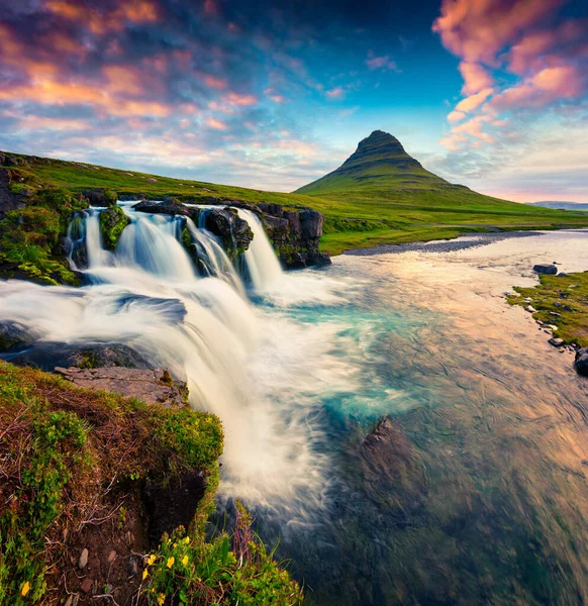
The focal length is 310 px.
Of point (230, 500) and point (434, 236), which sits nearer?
point (230, 500)

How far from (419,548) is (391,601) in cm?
119

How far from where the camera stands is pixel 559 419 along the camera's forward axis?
10.1 metres

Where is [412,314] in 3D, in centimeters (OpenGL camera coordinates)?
(774, -76, -2052)

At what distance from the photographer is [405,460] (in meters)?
8.49

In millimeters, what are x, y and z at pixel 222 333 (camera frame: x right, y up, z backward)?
(-3195, -1382, -14109)

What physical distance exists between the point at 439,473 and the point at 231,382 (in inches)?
284

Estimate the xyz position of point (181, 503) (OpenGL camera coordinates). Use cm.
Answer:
(-178, -317, -496)

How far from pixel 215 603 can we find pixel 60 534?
1813 millimetres

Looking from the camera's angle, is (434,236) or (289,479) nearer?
(289,479)

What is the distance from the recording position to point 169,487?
489 cm

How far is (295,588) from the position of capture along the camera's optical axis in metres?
3.94

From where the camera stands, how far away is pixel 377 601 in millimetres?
5672

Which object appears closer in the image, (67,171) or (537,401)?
(537,401)

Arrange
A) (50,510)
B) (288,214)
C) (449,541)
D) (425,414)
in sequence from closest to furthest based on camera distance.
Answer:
(50,510)
(449,541)
(425,414)
(288,214)

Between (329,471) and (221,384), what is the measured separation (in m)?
4.73

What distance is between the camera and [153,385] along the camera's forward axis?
690 cm

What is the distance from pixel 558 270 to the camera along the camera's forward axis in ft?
109

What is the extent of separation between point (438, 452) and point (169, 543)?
754cm

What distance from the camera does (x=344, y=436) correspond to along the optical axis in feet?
31.4

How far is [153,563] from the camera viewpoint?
348cm

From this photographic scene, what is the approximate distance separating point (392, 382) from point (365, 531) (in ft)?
21.3

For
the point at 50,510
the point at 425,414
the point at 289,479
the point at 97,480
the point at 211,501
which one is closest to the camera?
the point at 50,510
